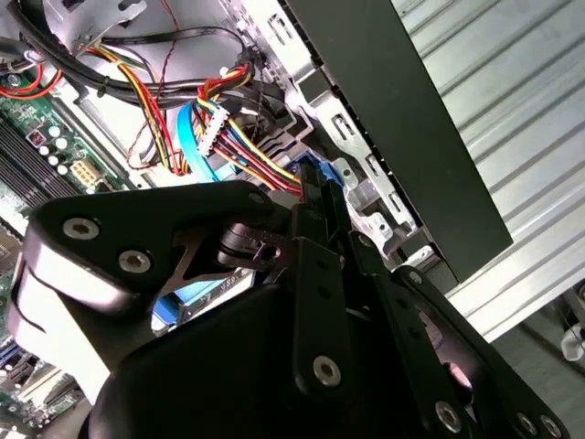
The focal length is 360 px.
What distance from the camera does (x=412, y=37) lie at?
32.1 cm

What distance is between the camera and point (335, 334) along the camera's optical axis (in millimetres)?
73

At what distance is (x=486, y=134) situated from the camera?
36.4 centimetres

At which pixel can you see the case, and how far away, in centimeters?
[393,119], 16.0 centimeters

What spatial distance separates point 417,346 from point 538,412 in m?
0.034

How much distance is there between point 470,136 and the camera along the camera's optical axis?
0.362 metres

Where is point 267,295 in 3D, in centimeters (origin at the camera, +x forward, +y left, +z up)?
(8.6, 0.6, -1.8)

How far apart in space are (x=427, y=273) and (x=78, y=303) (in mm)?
164

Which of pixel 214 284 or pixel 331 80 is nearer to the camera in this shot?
pixel 331 80

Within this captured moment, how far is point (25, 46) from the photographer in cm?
23.8

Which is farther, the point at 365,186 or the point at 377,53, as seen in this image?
the point at 365,186

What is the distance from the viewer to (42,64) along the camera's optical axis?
25.4 centimetres

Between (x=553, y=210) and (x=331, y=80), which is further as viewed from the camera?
(x=553, y=210)

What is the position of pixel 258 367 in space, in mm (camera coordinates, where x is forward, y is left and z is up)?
(68, 6, -28)

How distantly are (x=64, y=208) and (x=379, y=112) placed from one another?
0.421 ft

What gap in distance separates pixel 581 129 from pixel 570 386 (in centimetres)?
134.1

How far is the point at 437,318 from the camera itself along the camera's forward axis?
0.107 meters

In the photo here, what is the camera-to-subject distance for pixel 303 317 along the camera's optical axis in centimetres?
7.3
